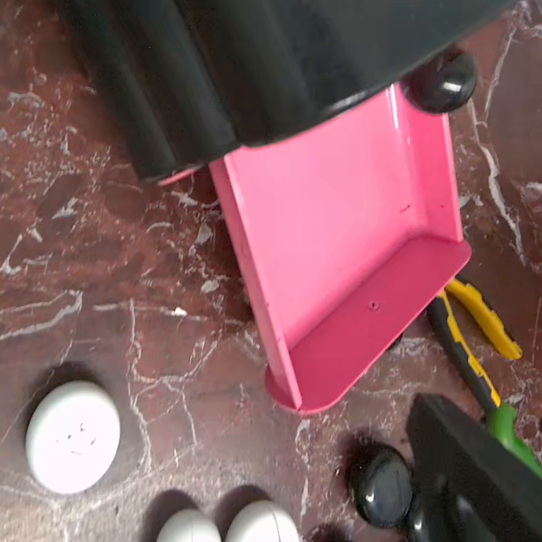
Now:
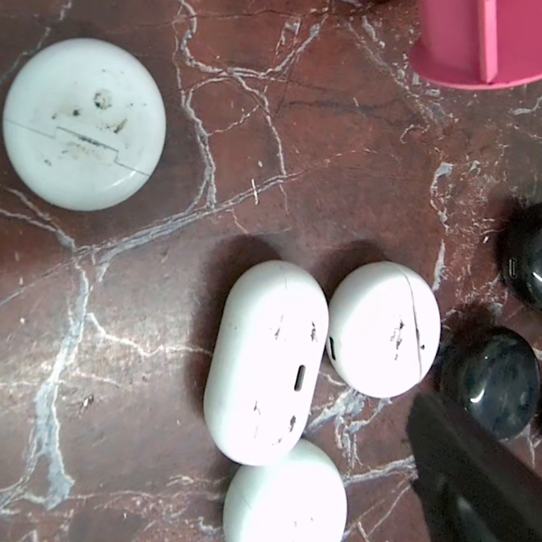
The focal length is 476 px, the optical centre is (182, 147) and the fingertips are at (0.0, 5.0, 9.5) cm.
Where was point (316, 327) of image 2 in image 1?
out of view
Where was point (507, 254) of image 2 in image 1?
[350, 484]
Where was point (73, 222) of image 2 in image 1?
[61, 497]
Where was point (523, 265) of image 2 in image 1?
[359, 494]
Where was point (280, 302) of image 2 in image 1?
out of view
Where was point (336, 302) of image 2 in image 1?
[228, 538]
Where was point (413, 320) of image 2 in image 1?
out of view
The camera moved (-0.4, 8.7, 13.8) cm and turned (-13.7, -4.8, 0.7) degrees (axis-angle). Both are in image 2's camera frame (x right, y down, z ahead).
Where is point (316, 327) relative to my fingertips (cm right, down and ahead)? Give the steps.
In image 1: out of view, so can't triangulate
Estimated depth: about 16.8 cm
Right of the camera: about 4.7 cm
Down from the camera: about 6.0 cm
Offset = (right, down, depth) - fingertips = (4.7, 6.0, 16.8) - (0.0, 5.0, 9.5) = (4.7, 1.0, 7.3) cm
Between the fingers? no
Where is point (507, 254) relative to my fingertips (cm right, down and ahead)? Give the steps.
In image 1: (350, 484)
Lens distortion: small
With the camera's turn undone = (350, 484) rotated by (13.7, 4.8, -0.7) degrees = (375, 341)
Disparity in x = 375 - 507 = -132 px
Pixels from centre = 375 - 182 = 193 px
Depth = (focal length * move right - pixels from centre * move ahead) / disparity = (476 * (-0.4) - 193 * 13.8) / (-132) = (-190.4 - 2663.4) / (-132) = -2853.8 / (-132) = 21.6 cm
Right of the camera: about 14.8 cm
Down from the camera: about 4.6 cm
Offset = (right, down, depth) - fingertips = (14.8, 4.6, 21.6) - (0.0, 5.0, 9.5) = (14.8, -0.4, 12.1) cm
Between the fingers? no
